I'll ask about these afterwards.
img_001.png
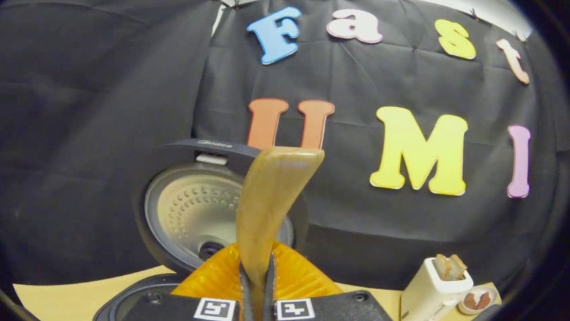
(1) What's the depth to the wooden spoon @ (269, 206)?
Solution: Around 9.0cm.
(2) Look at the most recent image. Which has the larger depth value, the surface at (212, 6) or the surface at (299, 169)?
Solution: The surface at (212, 6).
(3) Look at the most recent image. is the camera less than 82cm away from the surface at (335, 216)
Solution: Yep.
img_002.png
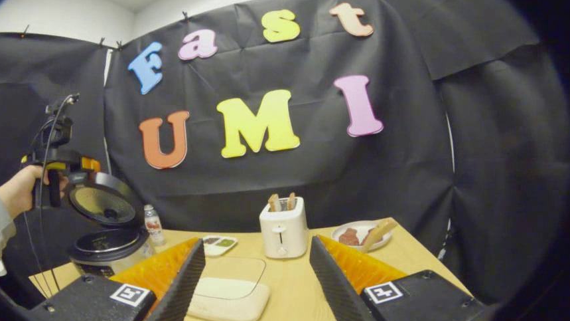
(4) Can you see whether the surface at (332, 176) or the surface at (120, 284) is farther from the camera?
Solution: The surface at (332, 176).
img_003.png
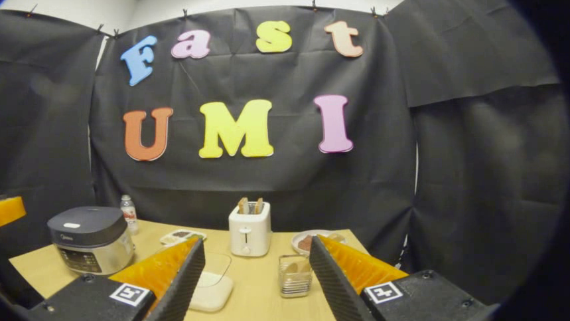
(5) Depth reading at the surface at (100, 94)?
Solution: Around 82.4cm.
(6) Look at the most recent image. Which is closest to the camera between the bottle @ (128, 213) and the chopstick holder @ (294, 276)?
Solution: The chopstick holder.
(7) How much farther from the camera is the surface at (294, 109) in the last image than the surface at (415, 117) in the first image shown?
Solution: 35.6cm.
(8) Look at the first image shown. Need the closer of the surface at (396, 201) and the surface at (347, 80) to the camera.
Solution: The surface at (396, 201).
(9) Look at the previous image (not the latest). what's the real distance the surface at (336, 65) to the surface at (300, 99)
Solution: Around 26.2cm.
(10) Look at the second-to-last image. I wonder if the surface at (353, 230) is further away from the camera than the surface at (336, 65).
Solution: Nope.
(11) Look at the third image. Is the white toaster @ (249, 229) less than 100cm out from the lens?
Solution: Yep.
